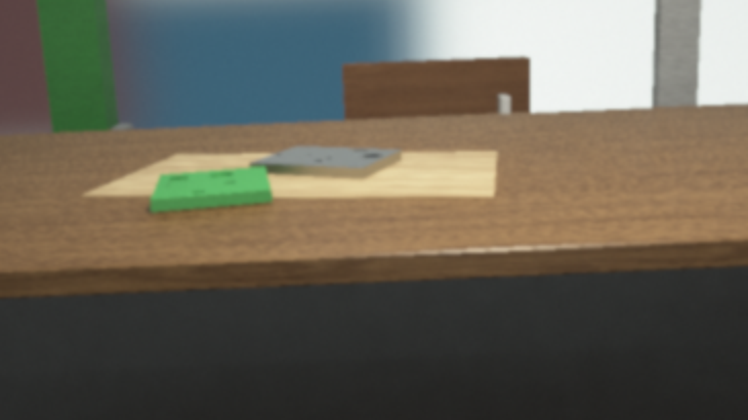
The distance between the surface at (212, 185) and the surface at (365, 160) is 22 cm.
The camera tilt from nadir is 76 deg.
